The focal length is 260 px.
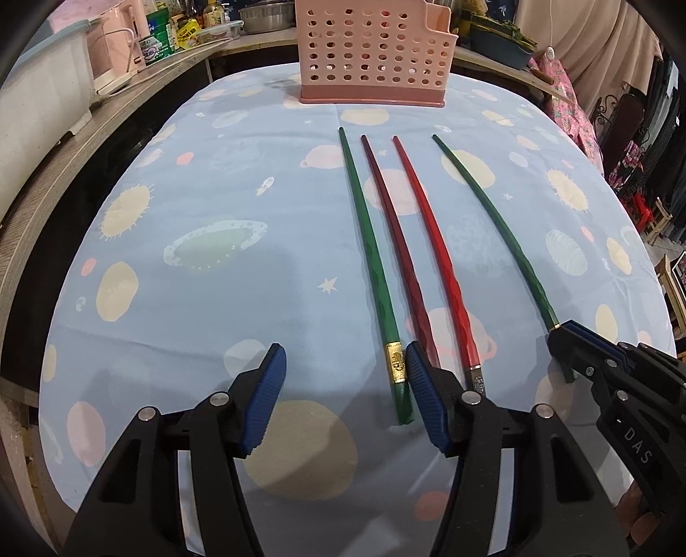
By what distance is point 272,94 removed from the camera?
28.3 centimetres

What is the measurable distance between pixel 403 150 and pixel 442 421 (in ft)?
0.68

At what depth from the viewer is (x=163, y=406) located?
0.346 ft

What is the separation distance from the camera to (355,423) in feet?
0.36

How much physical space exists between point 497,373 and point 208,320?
0.530ft

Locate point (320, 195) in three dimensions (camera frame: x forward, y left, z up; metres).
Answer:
(0.178, 0.017, 0.058)

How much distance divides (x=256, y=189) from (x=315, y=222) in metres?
0.06

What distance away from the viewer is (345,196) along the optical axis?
0.584ft

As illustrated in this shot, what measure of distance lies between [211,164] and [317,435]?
227mm

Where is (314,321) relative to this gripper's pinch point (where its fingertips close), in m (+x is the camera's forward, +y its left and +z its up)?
(0.003, 0.015, 0.012)

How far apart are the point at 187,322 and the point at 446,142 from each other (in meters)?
0.26

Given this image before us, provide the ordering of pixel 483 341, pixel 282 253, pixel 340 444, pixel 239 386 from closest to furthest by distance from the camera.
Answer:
pixel 239 386 < pixel 340 444 < pixel 483 341 < pixel 282 253

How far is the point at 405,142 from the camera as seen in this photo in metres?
0.22

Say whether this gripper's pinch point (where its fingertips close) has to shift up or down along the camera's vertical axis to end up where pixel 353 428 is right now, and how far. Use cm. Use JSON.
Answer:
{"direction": "down", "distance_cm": 3.4}

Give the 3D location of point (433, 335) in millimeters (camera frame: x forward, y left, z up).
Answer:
(130, -47, -30)

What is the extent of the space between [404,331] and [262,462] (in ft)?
0.32

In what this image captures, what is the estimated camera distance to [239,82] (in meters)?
0.33

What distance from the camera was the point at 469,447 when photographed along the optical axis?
0.05 meters

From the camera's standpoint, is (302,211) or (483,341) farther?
(302,211)

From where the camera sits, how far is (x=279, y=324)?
0.434ft

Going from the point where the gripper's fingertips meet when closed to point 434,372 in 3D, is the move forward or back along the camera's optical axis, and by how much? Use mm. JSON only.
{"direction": "back", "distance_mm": 39}

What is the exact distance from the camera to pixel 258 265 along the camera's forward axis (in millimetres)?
150

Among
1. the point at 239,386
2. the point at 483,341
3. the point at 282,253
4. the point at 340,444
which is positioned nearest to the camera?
the point at 239,386

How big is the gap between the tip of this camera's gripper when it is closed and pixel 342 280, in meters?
0.04

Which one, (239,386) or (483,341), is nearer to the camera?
(239,386)

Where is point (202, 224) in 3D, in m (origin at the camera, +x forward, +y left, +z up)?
(0.165, 0.100, 0.038)
